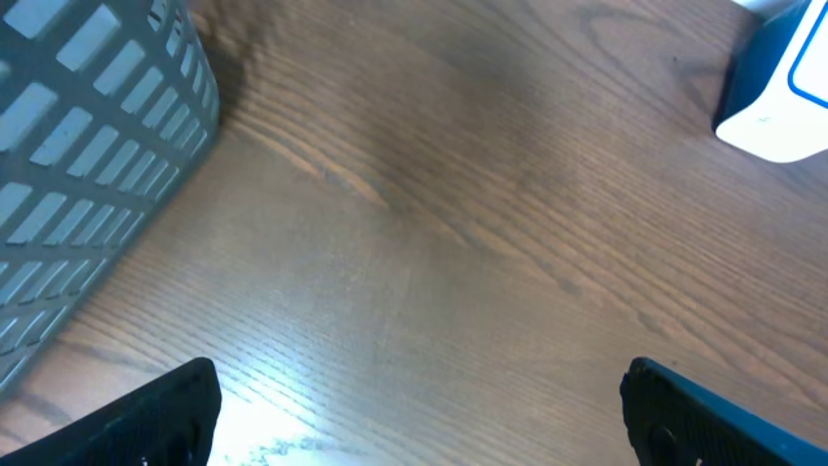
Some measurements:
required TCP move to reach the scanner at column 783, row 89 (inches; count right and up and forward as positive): (+12.0, +1.1, +11.5)
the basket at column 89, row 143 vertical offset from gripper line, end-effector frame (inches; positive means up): +1.1
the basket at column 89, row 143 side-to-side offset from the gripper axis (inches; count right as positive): -5.6
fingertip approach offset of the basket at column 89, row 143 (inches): 4.3
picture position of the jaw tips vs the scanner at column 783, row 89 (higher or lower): lower
